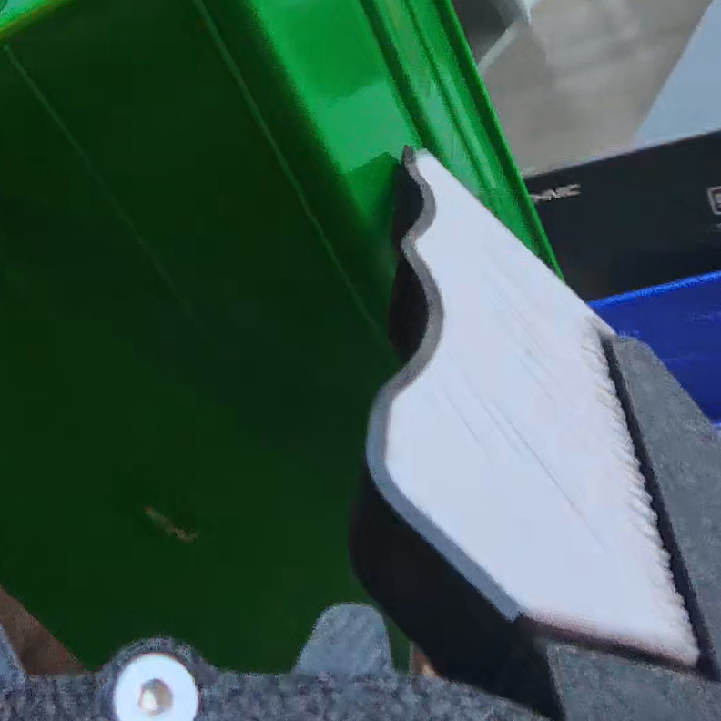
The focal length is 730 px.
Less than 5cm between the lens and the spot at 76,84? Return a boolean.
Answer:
False
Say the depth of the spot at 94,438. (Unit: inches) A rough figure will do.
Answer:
Looks like 6in.
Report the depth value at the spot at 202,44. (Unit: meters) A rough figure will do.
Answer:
0.10m.
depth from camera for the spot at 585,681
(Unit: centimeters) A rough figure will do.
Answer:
Around 7cm.
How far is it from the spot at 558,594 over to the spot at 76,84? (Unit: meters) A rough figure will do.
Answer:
roughly 0.09m
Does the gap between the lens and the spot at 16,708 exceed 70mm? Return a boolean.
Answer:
False
